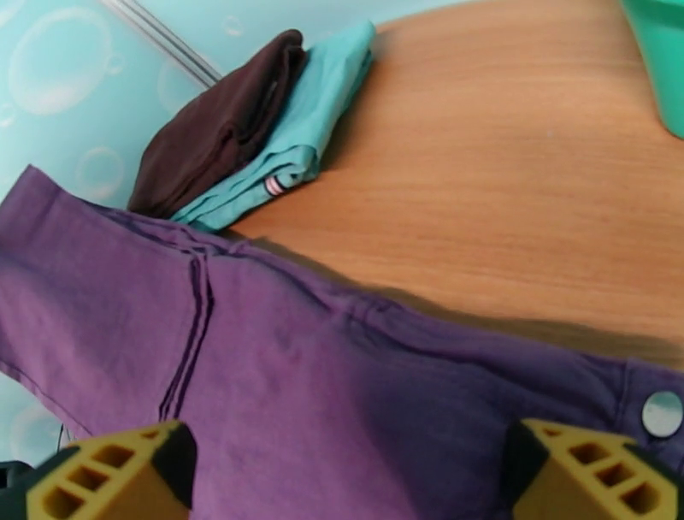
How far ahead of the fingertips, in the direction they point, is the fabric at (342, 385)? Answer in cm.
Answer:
5.8 cm
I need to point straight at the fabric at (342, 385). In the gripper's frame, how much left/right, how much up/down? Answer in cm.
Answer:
left 0.6 cm and down 3.3 cm
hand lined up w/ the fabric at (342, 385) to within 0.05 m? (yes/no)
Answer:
yes
